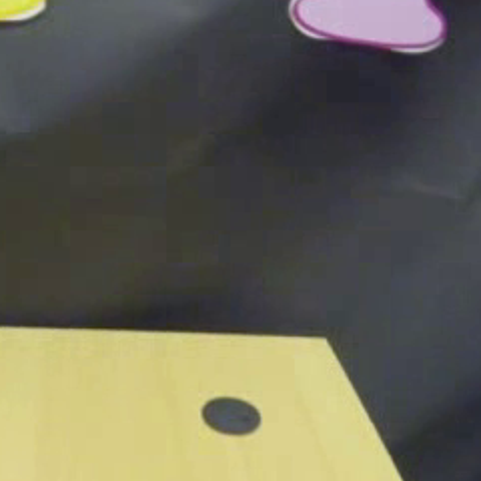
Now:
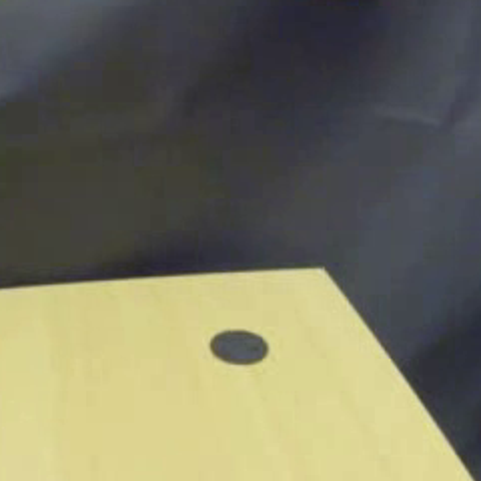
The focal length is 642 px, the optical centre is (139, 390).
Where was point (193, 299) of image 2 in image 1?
[190, 360]
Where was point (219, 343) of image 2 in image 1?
[211, 409]
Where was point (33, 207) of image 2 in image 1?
[40, 247]
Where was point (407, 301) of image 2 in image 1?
[405, 381]
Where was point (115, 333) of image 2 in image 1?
[107, 385]
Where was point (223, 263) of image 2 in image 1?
[225, 325]
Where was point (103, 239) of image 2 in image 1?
[107, 286]
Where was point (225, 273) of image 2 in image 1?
[226, 336]
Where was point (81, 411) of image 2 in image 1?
[62, 465]
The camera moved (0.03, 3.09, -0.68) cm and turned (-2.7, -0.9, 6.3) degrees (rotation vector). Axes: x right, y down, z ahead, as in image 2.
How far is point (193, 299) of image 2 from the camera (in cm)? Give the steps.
In image 1: (190, 360)
Lens distortion: too large to triangulate
Depth by eye ≈ 66.5 cm
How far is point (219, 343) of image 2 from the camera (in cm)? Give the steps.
In image 1: (211, 409)
Lens distortion: too large to triangulate
Depth by eye ≈ 59.9 cm
